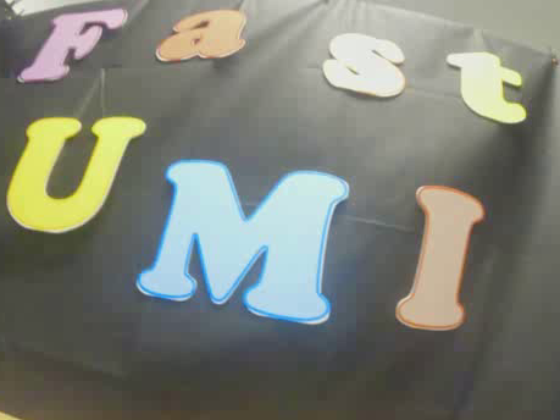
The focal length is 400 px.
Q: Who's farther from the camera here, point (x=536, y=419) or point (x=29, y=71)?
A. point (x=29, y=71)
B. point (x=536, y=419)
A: A. point (x=29, y=71)
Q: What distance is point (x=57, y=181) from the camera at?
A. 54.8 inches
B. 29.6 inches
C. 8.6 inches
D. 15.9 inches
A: B. 29.6 inches
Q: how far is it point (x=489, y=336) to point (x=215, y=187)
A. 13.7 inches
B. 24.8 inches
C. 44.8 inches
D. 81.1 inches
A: B. 24.8 inches
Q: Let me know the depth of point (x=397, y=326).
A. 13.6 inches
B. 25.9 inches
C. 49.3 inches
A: B. 25.9 inches
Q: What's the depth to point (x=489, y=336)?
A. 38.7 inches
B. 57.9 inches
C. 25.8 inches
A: C. 25.8 inches
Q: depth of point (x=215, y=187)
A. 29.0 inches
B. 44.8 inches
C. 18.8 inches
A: A. 29.0 inches
